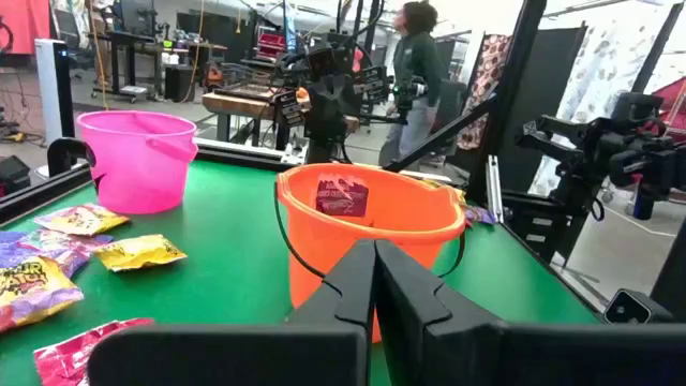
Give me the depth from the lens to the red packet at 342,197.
38.6 centimetres
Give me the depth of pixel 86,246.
38.2 centimetres
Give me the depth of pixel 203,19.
470.5 centimetres
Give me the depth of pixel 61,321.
28.8 centimetres
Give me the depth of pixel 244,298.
35.4 centimetres
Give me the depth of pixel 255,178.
68.2 centimetres
